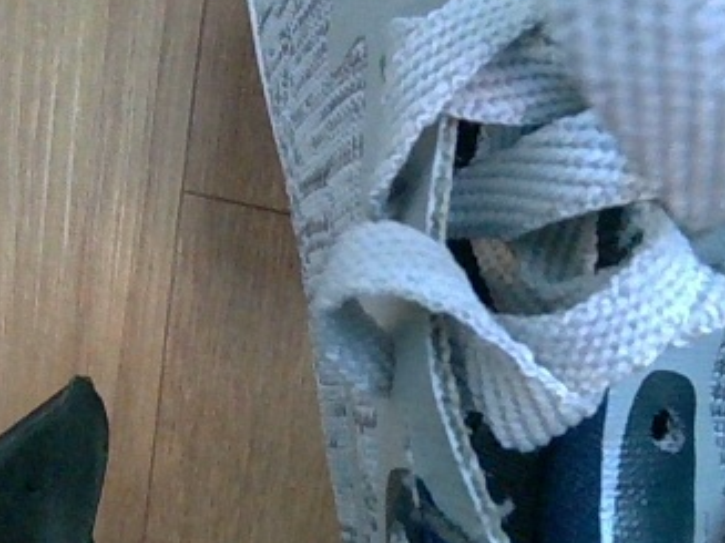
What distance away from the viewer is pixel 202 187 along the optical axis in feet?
0.548

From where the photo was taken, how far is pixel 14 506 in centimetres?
8.0

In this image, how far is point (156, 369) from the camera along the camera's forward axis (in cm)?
18.0

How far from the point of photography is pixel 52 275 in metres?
0.177

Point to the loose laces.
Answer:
(626,36)

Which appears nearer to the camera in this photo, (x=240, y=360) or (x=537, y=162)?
(x=537, y=162)

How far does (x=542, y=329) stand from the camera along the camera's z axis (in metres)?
0.070

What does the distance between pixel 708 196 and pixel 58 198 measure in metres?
0.136

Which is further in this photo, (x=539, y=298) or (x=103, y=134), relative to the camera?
(x=103, y=134)

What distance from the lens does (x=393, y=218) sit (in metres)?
0.073

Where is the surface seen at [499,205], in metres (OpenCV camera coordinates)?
(0.011, -0.006, 0.072)

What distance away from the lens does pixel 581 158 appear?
0.224 ft

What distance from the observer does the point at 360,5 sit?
86 mm

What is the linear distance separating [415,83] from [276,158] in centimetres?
9.4

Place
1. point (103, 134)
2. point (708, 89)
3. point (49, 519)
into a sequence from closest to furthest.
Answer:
1. point (708, 89)
2. point (49, 519)
3. point (103, 134)

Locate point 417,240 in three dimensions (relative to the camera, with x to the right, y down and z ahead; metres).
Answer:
(0.004, -0.002, 0.067)

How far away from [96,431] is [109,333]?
8.3cm
